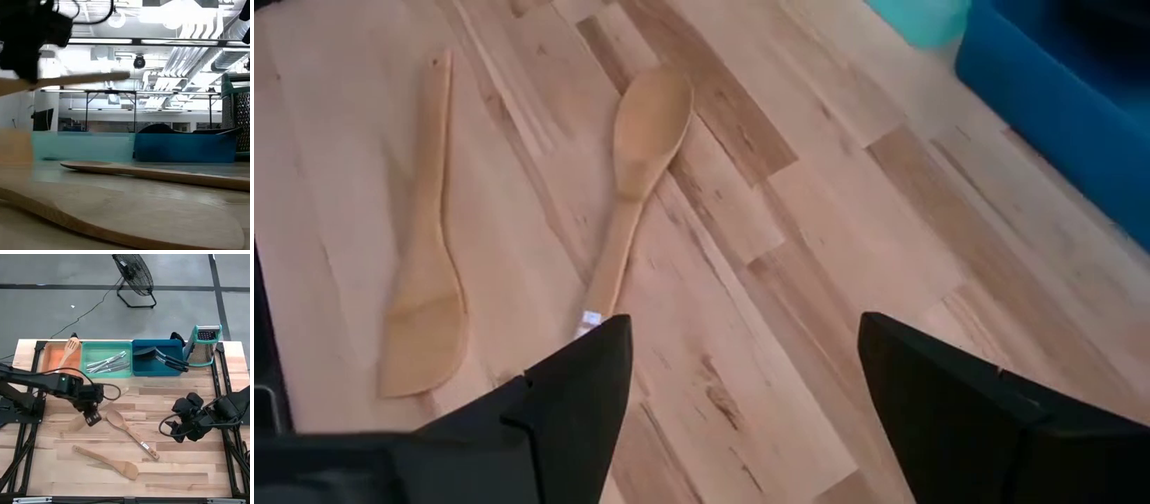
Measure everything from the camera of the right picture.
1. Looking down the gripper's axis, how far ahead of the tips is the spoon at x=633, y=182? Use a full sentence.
Moving straight along its axis, the tool tip reaches the level of the spoon at x=633, y=182 after 241 millimetres.
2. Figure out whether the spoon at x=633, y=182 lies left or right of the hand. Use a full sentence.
To grasp the spoon at x=633, y=182, the jaws have to slide left.
